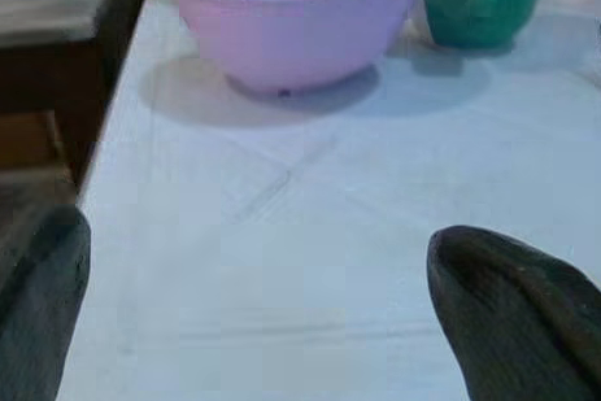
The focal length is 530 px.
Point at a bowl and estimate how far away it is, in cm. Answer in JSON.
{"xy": [294, 9], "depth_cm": 24.7}
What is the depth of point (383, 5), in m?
0.258
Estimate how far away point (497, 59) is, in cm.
33.1
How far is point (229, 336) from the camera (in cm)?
16.3
